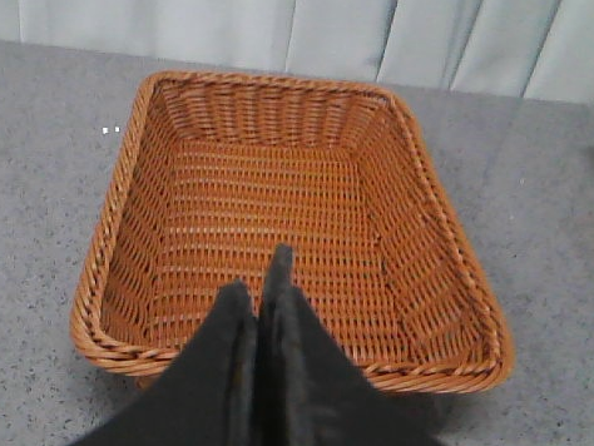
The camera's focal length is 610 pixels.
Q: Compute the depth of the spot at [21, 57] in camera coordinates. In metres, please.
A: The camera is separated from the spot at [21, 57] by 0.686 metres.
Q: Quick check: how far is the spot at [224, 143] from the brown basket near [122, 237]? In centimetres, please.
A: As the crow flies, the spot at [224, 143] to the brown basket near [122, 237] is 20.4 centimetres.
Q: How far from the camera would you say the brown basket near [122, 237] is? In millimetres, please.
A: The brown basket near [122, 237] has a depth from the camera of 399 millimetres.
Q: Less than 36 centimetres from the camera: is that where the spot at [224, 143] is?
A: No.
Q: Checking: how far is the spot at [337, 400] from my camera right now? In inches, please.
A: Looking through the camera, the spot at [337, 400] is about 3.1 inches away.
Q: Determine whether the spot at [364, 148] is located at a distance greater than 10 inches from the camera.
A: Yes.
